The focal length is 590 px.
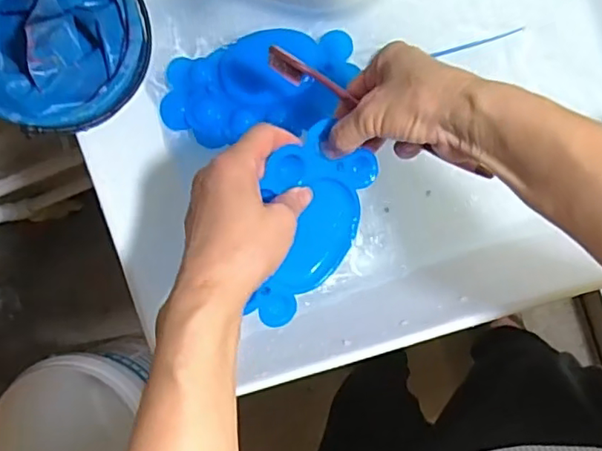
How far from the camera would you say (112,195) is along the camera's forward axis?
18.80 inches

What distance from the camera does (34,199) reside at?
114.7cm

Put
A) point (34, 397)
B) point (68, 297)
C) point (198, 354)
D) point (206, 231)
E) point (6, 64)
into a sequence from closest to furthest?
1. point (198, 354)
2. point (206, 231)
3. point (6, 64)
4. point (34, 397)
5. point (68, 297)

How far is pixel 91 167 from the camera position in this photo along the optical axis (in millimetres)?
469

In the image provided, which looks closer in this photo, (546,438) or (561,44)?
(546,438)

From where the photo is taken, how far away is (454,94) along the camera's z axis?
0.34 meters

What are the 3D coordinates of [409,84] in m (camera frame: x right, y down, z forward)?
(0.066, -0.086, 0.359)

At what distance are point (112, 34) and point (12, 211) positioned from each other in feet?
2.63

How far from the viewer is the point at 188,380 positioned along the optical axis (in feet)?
1.02

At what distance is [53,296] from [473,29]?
1203 millimetres

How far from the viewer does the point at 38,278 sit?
54.04 inches

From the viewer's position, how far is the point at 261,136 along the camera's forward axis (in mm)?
391

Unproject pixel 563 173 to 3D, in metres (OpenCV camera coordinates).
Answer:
(0.136, -0.027, 0.306)

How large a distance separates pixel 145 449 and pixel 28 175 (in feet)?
2.59

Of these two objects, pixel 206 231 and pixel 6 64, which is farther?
pixel 6 64

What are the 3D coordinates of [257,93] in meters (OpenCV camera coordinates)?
(-0.038, -0.115, 0.512)

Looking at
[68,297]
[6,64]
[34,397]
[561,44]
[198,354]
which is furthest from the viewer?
[68,297]

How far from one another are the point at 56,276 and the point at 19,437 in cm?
39.9

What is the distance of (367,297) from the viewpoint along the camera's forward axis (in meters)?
0.48

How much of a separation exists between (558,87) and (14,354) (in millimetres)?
1365

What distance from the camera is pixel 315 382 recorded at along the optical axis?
129.8 cm

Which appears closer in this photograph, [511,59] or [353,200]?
[353,200]

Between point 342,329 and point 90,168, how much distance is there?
0.775 feet
